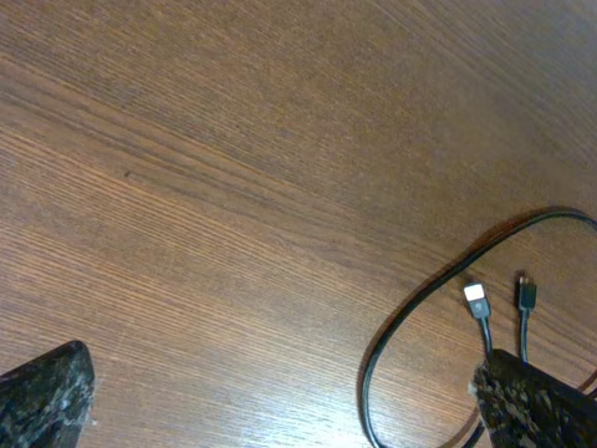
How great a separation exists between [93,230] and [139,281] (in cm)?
3.8

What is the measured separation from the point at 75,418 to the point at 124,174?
163 millimetres

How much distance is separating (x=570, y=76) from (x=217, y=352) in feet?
1.191

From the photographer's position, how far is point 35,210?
8.26 inches

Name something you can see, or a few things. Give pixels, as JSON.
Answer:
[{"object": "thin black cord", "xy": [554, 213]}]

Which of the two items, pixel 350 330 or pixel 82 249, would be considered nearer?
pixel 82 249

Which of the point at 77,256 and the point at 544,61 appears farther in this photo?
the point at 544,61

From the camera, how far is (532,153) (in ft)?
1.095

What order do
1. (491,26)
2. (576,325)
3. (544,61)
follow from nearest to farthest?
1. (491,26)
2. (544,61)
3. (576,325)

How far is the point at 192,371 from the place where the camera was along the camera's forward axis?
0.800 ft

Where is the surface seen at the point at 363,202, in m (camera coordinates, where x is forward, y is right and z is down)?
(0.279, 0.045, -0.015)

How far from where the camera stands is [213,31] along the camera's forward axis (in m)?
0.238

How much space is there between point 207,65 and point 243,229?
0.328 feet

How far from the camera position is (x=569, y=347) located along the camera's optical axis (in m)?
0.362

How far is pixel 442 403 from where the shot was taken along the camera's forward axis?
0.314 m

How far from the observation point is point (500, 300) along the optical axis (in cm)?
32.9

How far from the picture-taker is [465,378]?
321 millimetres

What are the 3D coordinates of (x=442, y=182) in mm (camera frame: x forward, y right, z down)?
(302, 107, -31)
